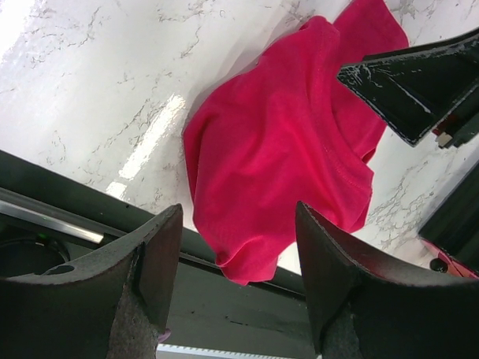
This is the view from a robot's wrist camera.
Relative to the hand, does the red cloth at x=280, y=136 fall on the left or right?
Right
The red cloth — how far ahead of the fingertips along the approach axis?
0.119m
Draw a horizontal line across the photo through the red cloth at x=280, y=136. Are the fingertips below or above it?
Below
